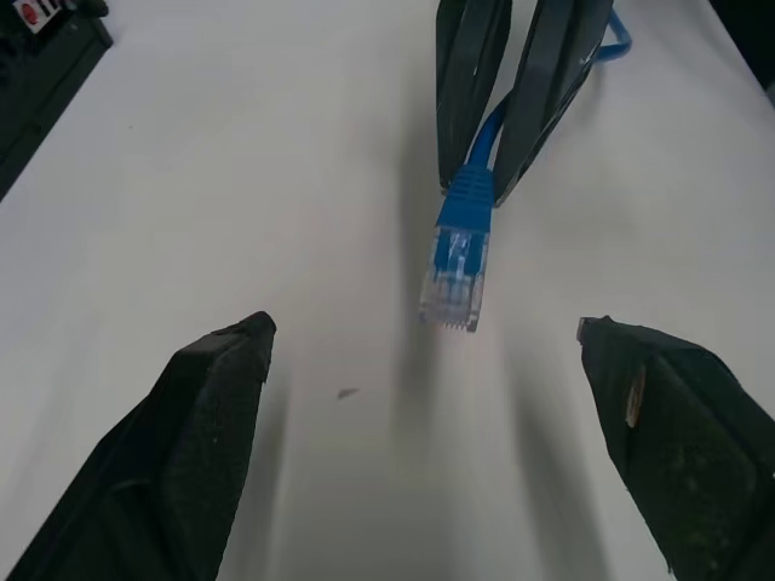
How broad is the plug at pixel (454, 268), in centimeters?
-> 1.1 cm
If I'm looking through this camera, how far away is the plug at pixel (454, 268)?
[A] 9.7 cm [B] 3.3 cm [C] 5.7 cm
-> [A] 9.7 cm
